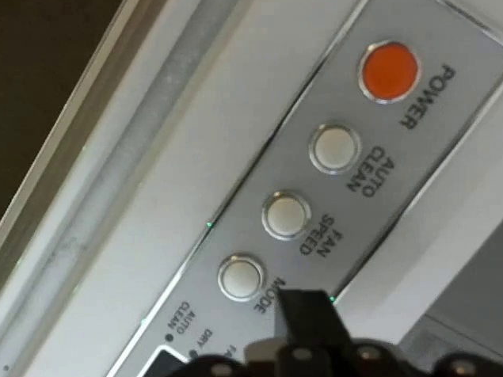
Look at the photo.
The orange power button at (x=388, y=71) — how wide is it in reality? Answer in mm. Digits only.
18

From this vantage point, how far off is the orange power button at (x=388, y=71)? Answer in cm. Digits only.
16.9

